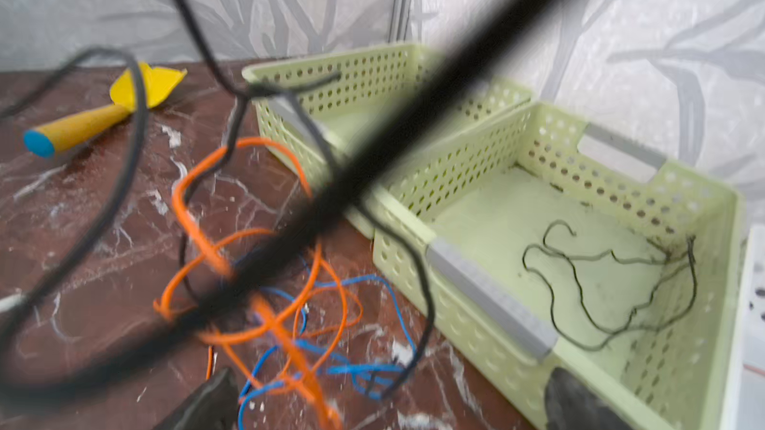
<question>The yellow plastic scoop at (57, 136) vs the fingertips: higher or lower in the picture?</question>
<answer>higher</answer>
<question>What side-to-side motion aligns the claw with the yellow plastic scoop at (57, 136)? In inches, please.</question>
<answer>left: 12.2 inches</answer>
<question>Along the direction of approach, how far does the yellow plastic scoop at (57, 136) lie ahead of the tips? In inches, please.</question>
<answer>8.9 inches</answer>
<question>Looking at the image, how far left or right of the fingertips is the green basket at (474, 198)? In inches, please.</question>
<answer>right: 3.7 inches</answer>
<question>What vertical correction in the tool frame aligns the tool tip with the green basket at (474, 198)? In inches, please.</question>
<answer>down: 3.1 inches</answer>
